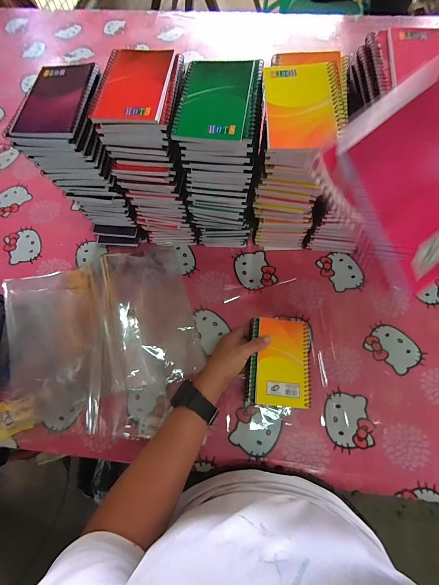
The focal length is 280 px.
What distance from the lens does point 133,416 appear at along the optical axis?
44.9 centimetres

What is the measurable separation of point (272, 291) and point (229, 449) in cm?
27.2

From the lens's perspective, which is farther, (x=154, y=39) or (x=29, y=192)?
(x=154, y=39)

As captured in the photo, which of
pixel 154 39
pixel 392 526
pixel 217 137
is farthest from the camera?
pixel 392 526

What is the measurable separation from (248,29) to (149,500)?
1.148 m

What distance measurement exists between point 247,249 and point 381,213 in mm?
365

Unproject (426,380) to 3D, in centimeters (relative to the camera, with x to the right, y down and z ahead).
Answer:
(33.8, 14.3, 45.0)

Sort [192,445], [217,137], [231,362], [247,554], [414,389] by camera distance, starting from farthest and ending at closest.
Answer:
[414,389] > [231,362] > [192,445] > [217,137] > [247,554]

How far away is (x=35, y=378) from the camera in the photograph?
46.0cm

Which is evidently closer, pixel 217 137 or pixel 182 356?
pixel 217 137

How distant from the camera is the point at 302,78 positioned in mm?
324

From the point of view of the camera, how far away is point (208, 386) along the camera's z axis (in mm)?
386

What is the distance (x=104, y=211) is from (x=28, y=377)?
1.016ft

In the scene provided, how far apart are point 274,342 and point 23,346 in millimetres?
428

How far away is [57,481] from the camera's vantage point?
1.166 metres

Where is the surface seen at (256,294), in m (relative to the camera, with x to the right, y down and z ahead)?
(0.069, 0.004, 0.514)

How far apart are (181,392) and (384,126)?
1.174 feet

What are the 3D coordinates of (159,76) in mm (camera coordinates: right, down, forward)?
(-76, -272, 348)

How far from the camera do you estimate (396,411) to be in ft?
1.431

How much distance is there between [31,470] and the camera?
116.0 cm

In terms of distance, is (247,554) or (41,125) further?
(41,125)

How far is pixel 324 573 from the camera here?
0.189 m

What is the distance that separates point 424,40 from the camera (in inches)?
12.22
